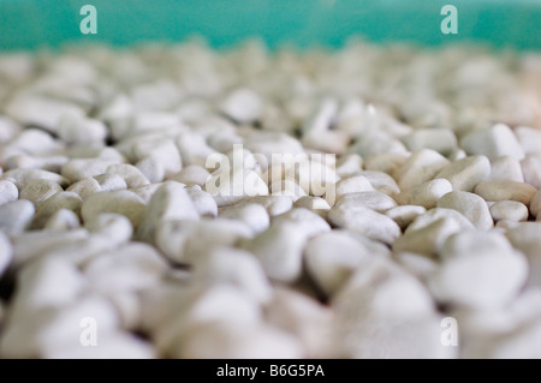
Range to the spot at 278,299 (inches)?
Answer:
The spot at 278,299 sits 8.8 inches from the camera.
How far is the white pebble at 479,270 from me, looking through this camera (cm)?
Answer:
Relative to the camera, the white pebble at 479,270 sits at a depth of 22.2 centimetres.
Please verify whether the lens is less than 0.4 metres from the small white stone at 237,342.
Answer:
Yep
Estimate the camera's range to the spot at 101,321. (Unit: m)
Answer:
Relative to the camera, the spot at 101,321 sits at a depth of 0.214 metres.
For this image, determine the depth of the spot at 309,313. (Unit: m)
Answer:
The z-distance from the camera to the spot at 309,313 is 0.221 metres.
